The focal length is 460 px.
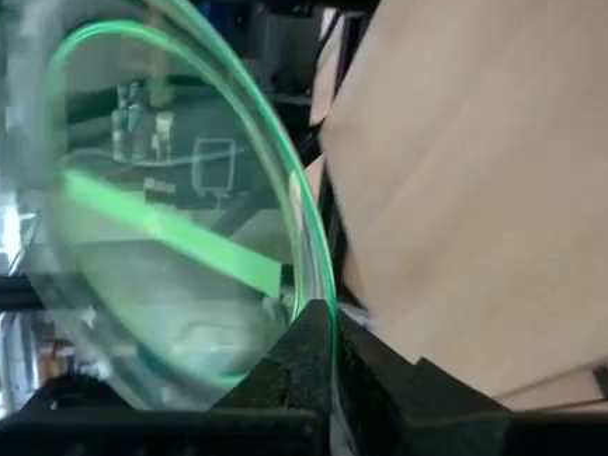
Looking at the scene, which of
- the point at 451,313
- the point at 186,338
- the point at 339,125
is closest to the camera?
the point at 186,338

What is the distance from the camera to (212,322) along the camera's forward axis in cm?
16.6

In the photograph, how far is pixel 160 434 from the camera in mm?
35

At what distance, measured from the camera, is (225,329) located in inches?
6.49

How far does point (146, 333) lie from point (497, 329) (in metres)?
0.131

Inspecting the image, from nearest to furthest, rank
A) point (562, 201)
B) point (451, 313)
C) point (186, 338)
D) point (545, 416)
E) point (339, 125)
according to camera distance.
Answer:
point (545, 416), point (562, 201), point (186, 338), point (451, 313), point (339, 125)

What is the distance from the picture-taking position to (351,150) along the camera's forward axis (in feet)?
0.887

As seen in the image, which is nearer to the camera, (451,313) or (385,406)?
(385,406)

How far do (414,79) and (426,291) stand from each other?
96 mm

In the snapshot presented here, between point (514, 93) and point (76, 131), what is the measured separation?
0.154 meters

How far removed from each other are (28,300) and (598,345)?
0.539m

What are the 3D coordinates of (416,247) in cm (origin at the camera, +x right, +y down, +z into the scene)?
(5.1, 0.9, 21.2)

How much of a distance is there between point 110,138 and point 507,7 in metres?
0.145

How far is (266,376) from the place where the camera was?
6.7 centimetres

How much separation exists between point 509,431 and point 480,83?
0.523 feet

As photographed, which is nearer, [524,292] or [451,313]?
[524,292]

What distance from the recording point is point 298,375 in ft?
0.223

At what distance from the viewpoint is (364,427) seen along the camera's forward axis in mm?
77

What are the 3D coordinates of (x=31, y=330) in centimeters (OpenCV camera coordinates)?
(-248.4, 93.4, 397.1)

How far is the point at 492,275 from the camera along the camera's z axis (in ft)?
0.552

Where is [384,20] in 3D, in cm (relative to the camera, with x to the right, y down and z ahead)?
(4.0, -10.4, 23.3)

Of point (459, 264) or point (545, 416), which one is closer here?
point (545, 416)

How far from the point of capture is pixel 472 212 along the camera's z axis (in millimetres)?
178
